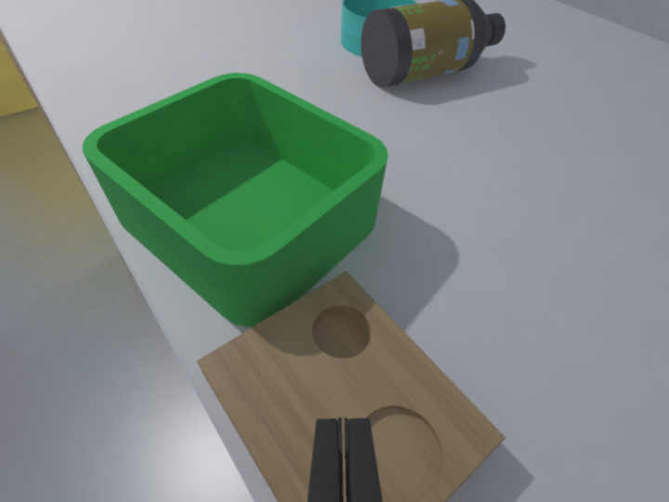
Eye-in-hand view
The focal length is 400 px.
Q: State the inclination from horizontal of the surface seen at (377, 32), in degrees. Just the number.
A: 90
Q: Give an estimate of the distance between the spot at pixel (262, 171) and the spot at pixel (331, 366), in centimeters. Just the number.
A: 16.6
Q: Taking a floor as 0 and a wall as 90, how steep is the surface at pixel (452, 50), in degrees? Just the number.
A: 83
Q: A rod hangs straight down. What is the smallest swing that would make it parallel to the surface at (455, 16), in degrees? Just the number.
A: 58
